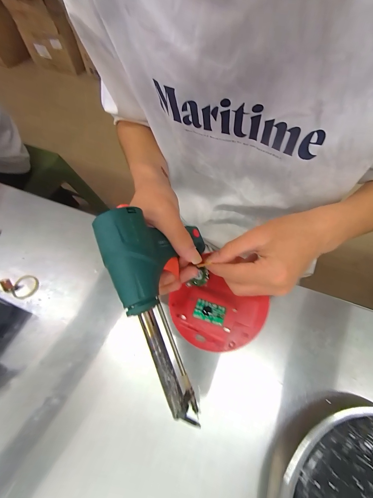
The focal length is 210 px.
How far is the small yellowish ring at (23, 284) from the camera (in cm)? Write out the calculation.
Edge pixels: (13, 287), (39, 287)
True size ≈ 3.5 cm
Size in pixels = 39 − 13 = 26 px
Depth = focal length × true size ÷ size in pixels = 210 × 3.5 ÷ 26 = 28.3 cm
